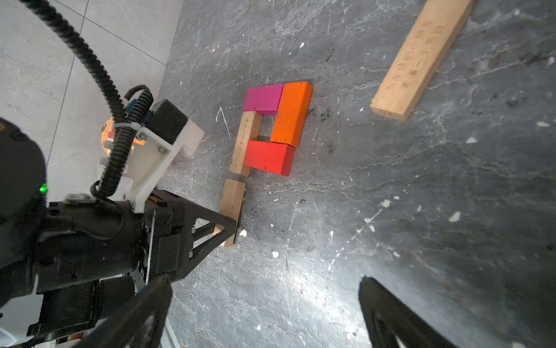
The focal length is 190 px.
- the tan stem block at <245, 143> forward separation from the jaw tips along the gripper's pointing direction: 0.172 metres
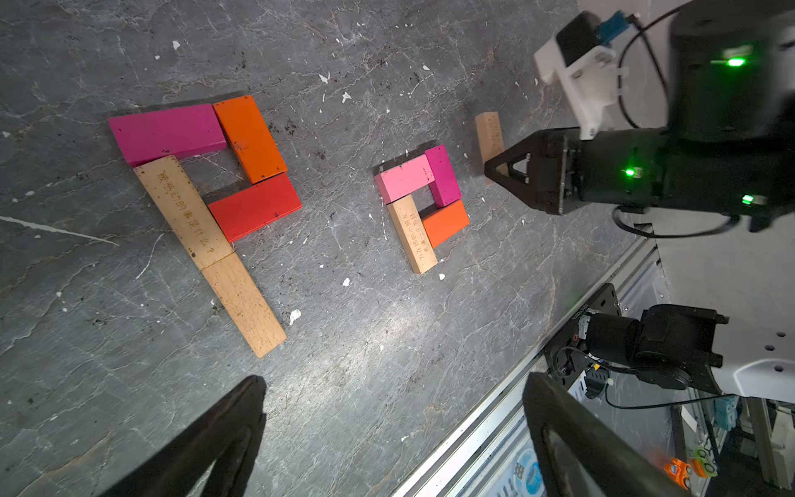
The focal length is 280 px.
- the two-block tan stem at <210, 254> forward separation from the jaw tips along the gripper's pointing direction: 0.111 metres
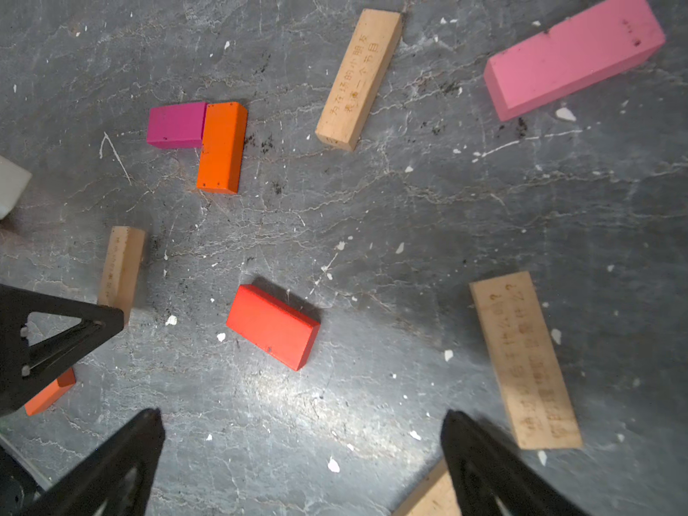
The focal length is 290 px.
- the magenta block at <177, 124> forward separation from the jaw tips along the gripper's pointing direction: 0.187 metres
